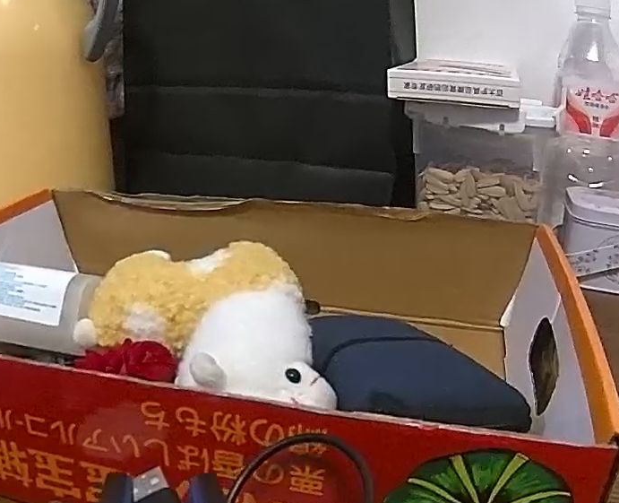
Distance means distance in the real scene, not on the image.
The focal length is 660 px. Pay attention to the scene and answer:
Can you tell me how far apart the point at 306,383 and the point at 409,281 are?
0.163m

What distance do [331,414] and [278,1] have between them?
42.5 cm

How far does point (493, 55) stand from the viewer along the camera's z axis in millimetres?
587

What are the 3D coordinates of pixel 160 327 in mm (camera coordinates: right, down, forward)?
(-67, 34, 293)

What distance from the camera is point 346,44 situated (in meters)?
0.512

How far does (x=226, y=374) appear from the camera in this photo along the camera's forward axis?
0.244 meters

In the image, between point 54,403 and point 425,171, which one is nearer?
point 54,403

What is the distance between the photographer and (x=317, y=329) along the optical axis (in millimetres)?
305

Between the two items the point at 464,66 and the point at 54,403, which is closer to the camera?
the point at 54,403

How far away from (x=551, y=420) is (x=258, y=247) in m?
0.155

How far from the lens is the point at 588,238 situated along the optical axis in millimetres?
473

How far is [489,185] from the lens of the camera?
492 millimetres

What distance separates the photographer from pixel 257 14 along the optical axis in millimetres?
535

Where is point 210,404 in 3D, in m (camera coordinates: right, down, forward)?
(-0.028, 0.045, 0.189)

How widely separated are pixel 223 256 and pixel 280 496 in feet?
0.454

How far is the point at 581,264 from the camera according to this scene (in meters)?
0.476

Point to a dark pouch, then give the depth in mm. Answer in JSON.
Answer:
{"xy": [420, 367], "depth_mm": 258}

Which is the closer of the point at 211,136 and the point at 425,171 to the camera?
the point at 425,171
